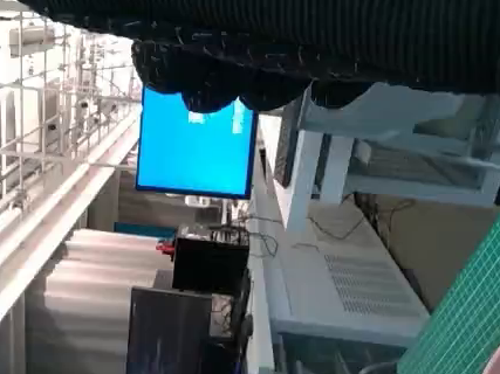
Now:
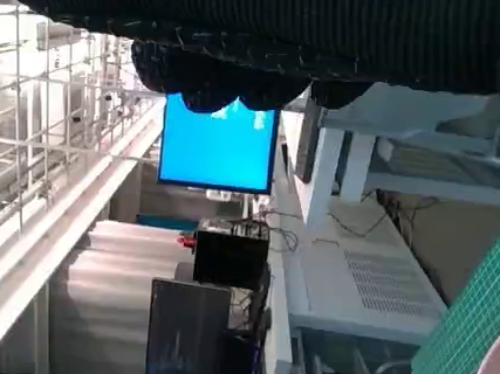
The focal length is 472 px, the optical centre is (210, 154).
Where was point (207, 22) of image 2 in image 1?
on the gripper
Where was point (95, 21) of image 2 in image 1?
on the gripper
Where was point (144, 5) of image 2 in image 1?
on the gripper
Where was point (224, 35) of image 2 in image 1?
on the gripper
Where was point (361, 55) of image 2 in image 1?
on the gripper
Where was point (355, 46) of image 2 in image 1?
on the gripper
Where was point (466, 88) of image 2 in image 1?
on the gripper
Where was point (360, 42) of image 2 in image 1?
on the gripper
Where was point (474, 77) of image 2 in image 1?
on the gripper
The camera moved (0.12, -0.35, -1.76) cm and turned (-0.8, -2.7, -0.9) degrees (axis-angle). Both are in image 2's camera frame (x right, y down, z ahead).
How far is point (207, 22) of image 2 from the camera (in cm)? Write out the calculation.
In image 1: it moves with the camera, so can't triangulate
Depth ~ 6.8 cm
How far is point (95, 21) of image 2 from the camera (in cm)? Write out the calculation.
In image 1: it moves with the camera, so can't triangulate
Depth ~ 7.7 cm
